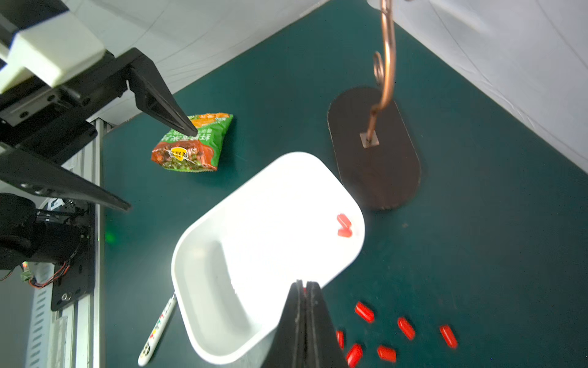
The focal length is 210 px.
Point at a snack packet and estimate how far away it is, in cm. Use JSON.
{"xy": [182, 152], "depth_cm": 35.9}
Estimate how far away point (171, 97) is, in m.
0.202
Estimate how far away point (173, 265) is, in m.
0.264
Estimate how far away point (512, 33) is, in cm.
30.2
